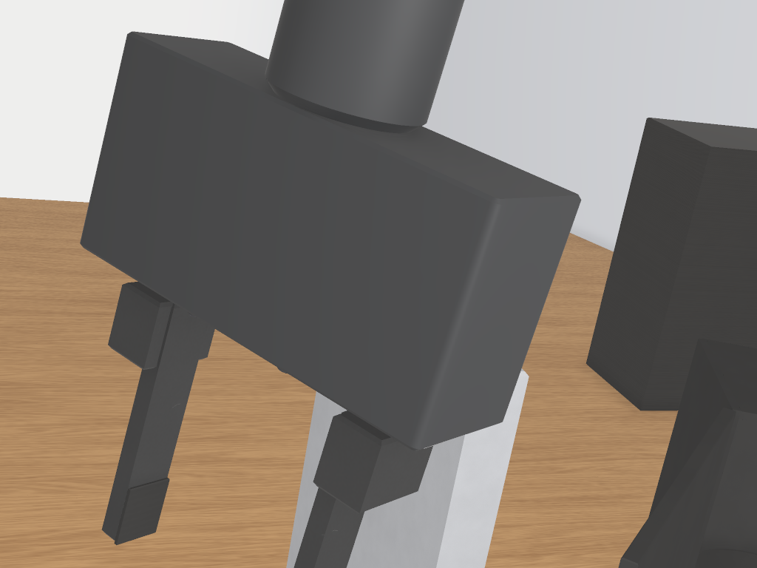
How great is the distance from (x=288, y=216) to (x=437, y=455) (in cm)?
103.0

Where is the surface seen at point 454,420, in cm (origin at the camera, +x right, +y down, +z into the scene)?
(1.8, 3.3, 29.8)

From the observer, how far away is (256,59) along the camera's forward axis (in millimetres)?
353

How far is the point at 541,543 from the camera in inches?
104.18

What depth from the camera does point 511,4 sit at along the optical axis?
5161mm

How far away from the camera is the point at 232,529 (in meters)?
2.49

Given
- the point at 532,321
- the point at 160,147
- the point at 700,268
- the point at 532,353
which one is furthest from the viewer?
the point at 532,353

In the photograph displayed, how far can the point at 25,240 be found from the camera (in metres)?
3.85

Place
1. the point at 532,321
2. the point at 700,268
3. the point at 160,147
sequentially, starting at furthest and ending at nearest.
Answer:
the point at 700,268, the point at 160,147, the point at 532,321

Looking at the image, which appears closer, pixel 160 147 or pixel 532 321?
pixel 532 321

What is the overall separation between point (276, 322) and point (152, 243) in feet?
0.16

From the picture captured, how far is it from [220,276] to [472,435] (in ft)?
3.15

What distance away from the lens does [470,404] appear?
0.30 m

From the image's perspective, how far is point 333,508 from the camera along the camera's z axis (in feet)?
1.06

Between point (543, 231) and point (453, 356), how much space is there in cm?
3.8

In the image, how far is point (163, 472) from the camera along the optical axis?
0.38 m

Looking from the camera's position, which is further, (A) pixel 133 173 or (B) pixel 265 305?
(A) pixel 133 173

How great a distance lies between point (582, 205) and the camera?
4985 millimetres

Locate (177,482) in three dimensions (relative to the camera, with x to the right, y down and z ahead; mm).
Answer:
(-429, 423, 2623)

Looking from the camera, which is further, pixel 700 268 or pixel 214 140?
pixel 700 268

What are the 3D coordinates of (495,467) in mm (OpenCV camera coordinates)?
(122, 191, 1285)

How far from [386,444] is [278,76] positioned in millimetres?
95
